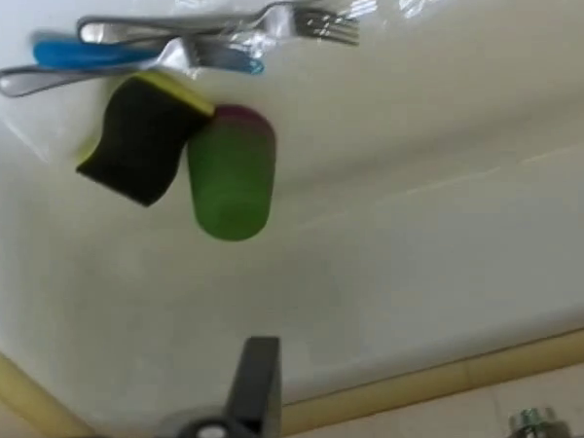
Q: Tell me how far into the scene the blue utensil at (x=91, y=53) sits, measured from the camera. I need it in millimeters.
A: 543 millimeters.
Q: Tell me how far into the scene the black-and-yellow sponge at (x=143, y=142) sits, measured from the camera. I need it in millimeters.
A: 597 millimeters.
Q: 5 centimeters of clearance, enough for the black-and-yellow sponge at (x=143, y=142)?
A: No
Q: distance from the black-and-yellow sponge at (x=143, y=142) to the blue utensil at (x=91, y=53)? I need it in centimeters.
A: About 8.2 centimeters.
